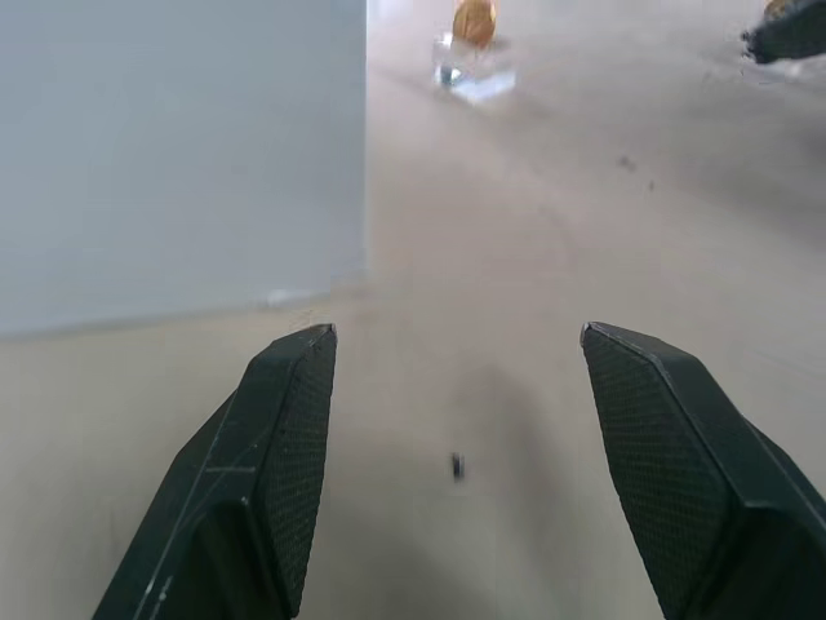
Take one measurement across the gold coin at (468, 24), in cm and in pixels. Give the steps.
Physical span ≈ 1.9 cm
Opposite edges: (453, 24), (494, 24)
Apparent span = 494 - 453 = 41 px
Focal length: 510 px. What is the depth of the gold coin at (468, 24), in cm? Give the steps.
Distance = focal length × physical span / apparent span = 510 × 1.9 / 41 = 23.6 cm
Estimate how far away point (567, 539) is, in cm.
8.9
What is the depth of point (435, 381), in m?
0.117
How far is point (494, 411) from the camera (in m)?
0.111
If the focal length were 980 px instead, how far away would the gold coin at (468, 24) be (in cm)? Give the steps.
Distance = focal length × physical span / apparent span = 980 × 1.9 / 41 = 45.4 cm
